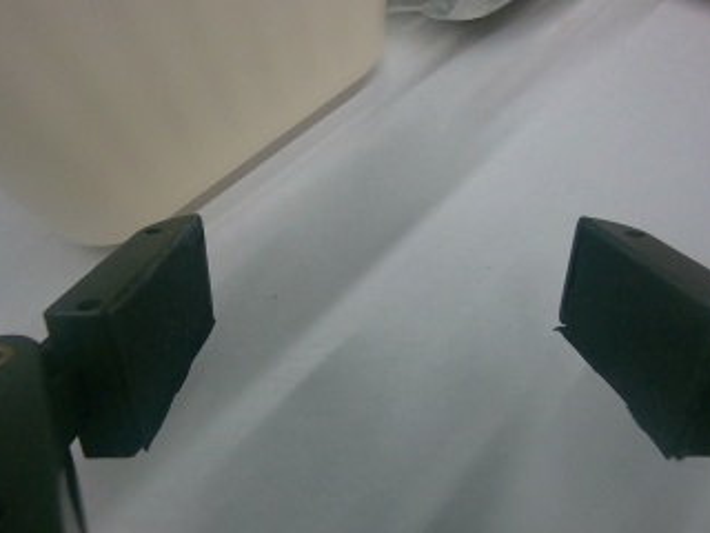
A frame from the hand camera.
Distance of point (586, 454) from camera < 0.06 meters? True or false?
false
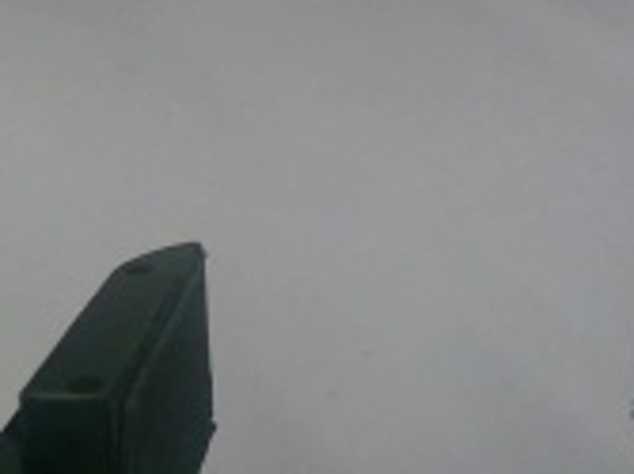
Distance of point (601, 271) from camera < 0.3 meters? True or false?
true
